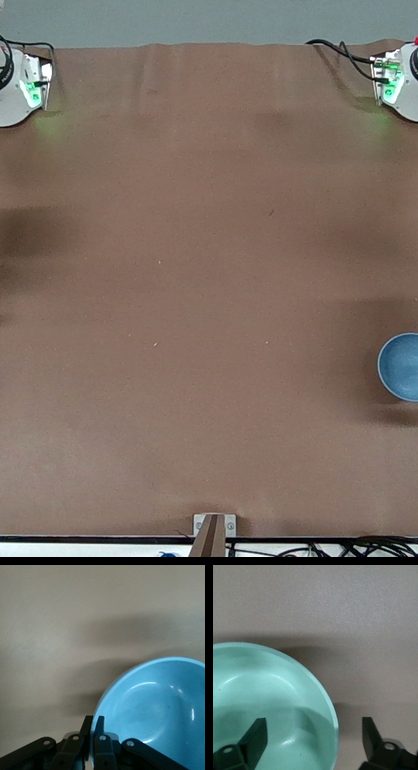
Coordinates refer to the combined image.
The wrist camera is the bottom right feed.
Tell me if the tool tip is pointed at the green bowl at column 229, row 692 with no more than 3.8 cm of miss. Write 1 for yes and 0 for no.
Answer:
0
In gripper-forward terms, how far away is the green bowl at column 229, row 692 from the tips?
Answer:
Roughly 10 mm.
